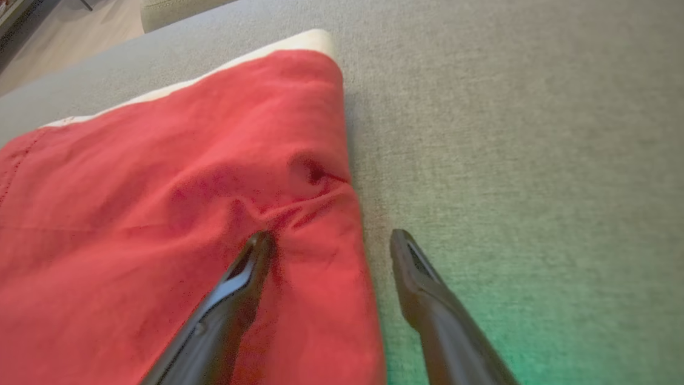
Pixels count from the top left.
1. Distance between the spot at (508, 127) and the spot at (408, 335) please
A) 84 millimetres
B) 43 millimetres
A) 84 millimetres
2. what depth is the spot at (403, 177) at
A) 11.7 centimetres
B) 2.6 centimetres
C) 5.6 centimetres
A) 11.7 centimetres
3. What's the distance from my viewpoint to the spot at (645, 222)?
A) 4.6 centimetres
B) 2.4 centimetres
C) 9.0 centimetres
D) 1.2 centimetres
C) 9.0 centimetres
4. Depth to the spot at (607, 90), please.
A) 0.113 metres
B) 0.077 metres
A) 0.113 metres
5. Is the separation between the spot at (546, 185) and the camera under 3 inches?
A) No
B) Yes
A) No
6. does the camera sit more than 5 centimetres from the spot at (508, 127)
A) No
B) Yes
B) Yes
